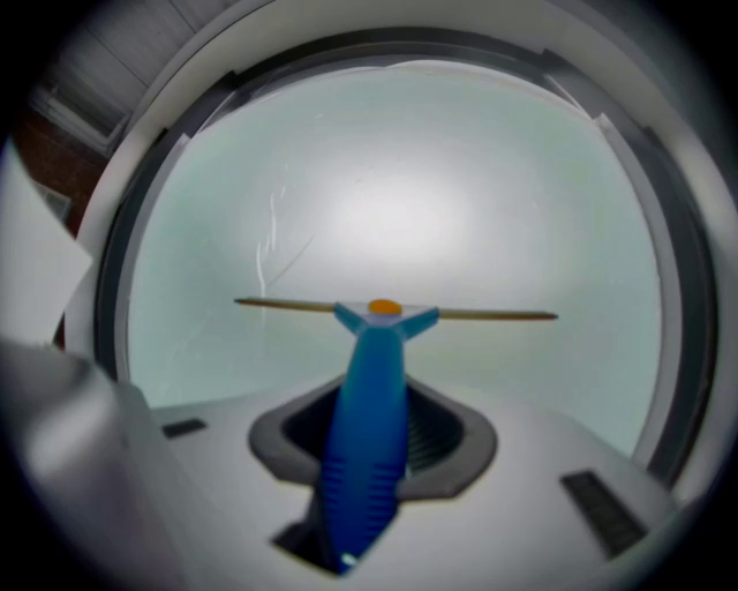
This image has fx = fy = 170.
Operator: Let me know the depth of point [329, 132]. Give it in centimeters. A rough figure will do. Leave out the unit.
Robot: 23
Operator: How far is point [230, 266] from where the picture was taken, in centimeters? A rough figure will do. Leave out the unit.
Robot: 22
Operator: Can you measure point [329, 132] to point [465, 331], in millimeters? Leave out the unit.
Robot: 369
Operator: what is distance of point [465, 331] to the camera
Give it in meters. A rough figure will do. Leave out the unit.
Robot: 0.16
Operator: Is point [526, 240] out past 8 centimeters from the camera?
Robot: Yes.
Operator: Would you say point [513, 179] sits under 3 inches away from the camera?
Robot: No.
